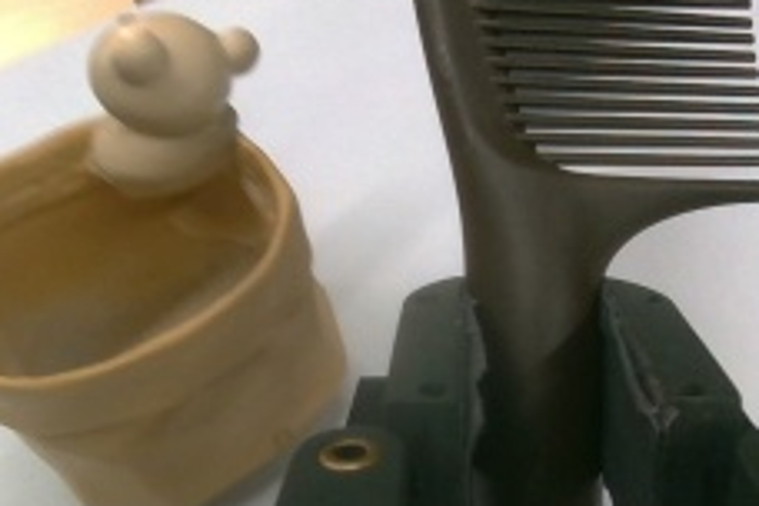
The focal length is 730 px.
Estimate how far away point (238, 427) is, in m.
0.166
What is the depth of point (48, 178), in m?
0.160
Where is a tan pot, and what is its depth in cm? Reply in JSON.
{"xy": [121, 321], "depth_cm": 19.5}
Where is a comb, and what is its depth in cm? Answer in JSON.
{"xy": [584, 4], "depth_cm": 8.5}
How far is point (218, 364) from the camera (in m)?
0.144
